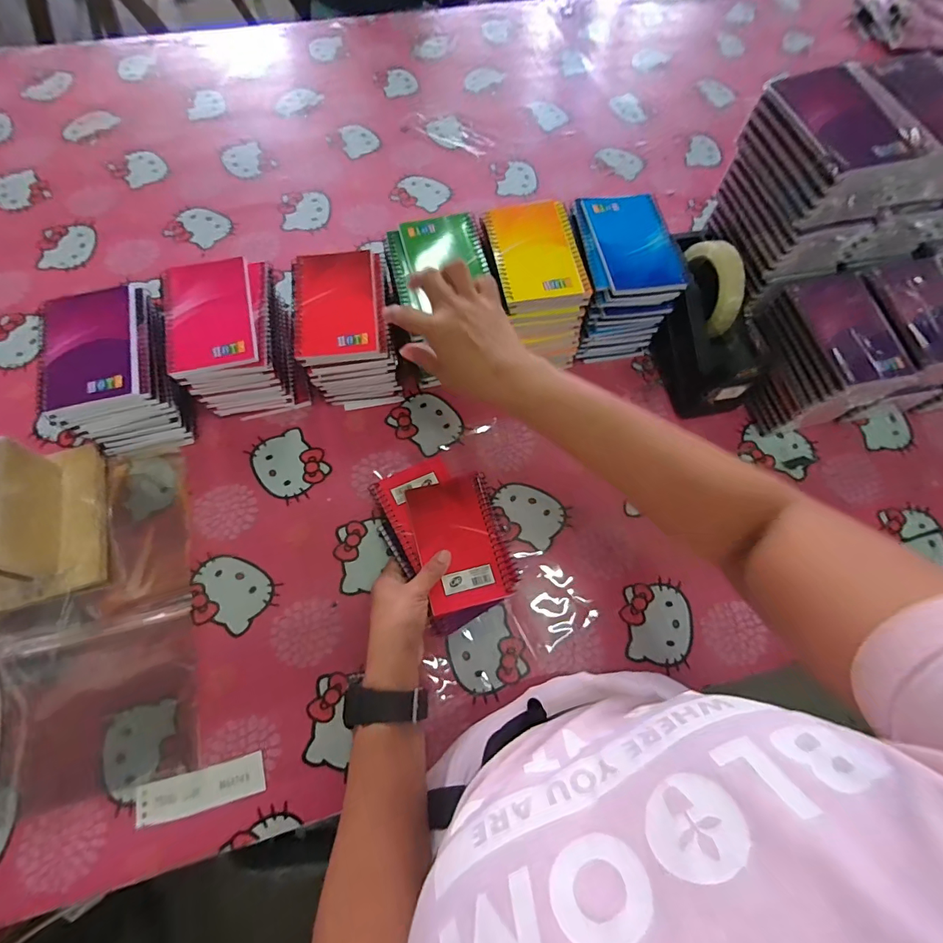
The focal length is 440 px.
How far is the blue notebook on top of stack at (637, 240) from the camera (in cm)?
47.2
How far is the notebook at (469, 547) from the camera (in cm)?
45.1
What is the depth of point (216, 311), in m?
0.43
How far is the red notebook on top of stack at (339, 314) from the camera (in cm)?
45.5
